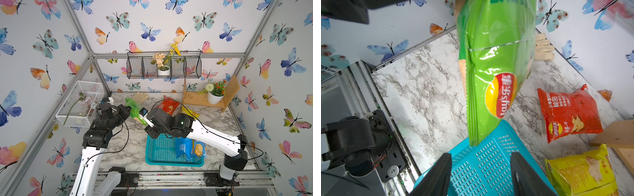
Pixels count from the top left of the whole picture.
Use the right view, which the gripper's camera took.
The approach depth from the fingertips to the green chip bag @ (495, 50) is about 2.3 centimeters.
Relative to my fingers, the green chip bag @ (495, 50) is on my right.
